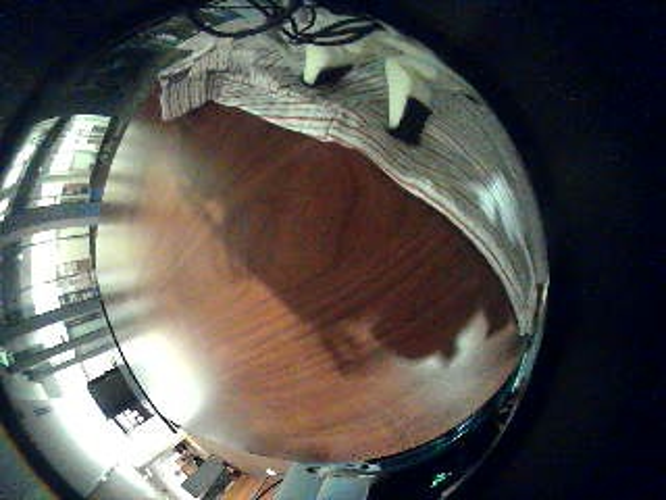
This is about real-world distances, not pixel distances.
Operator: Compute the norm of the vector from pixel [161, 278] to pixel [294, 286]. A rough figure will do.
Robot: 4in
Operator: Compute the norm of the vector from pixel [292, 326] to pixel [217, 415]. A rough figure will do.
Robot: 6in
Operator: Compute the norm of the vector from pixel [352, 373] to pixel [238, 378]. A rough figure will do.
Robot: 3in
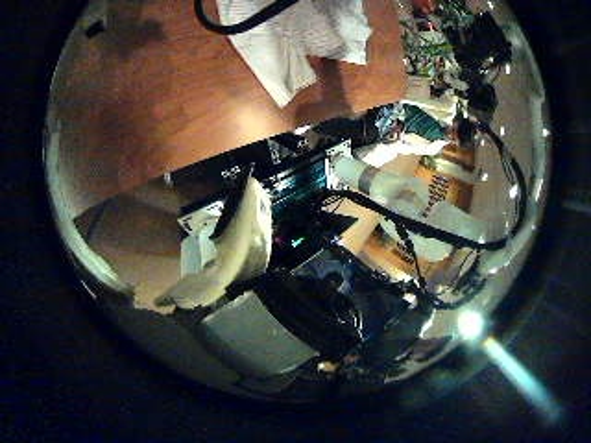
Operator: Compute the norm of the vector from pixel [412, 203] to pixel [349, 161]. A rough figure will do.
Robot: 9in
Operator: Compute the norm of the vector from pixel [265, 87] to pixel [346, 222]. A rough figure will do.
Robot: 17in
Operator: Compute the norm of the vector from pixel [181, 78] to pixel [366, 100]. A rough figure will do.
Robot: 20in
